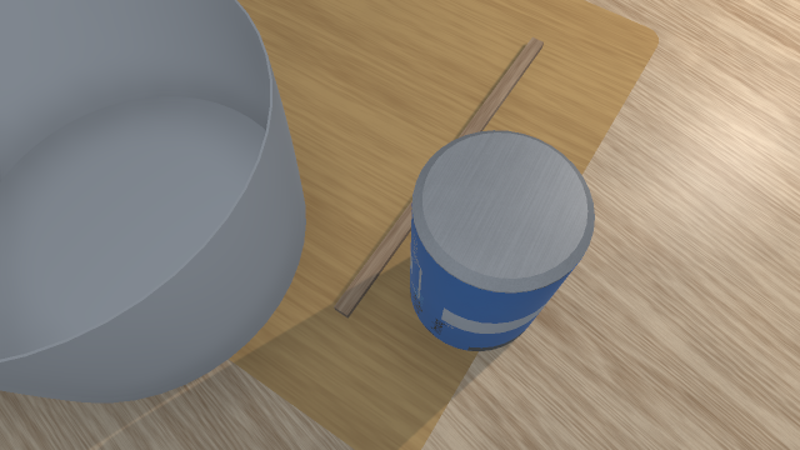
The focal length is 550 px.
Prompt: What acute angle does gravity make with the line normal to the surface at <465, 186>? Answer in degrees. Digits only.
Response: 0

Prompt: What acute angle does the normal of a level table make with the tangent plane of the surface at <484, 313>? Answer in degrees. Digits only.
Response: 0

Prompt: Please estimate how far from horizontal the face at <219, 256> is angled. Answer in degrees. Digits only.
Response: 89

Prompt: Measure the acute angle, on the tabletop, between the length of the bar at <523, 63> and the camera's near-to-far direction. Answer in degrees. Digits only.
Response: 34

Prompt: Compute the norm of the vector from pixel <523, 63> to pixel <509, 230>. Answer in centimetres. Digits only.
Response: 21

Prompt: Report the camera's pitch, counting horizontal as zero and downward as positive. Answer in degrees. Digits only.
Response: 65

